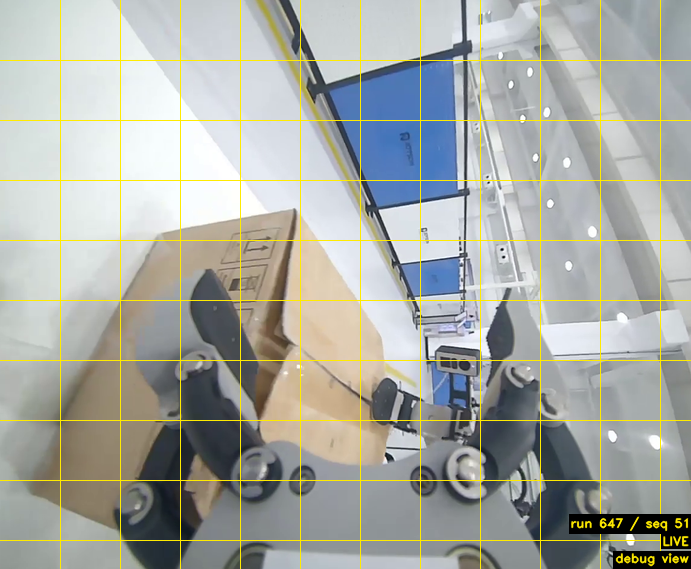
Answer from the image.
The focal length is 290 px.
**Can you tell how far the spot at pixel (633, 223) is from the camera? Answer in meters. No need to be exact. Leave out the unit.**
4.4

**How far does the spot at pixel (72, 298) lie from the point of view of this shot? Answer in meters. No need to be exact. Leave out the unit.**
0.2

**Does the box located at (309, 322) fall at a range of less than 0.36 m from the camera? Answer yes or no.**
Yes

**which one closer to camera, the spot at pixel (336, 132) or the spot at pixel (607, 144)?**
spot at pixel (336, 132)

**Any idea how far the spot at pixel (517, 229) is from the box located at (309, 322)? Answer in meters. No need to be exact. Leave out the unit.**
7.5

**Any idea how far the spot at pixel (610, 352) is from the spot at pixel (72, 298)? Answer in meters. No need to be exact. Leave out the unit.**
6.2

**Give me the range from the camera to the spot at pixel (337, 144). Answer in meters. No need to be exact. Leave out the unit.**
2.6

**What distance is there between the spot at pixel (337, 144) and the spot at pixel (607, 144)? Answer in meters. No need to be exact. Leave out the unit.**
5.1

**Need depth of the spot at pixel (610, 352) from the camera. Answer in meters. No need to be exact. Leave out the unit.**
4.3

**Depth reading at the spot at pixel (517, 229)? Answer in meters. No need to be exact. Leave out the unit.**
6.4

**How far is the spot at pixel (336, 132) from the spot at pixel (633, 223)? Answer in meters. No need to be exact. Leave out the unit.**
5.4

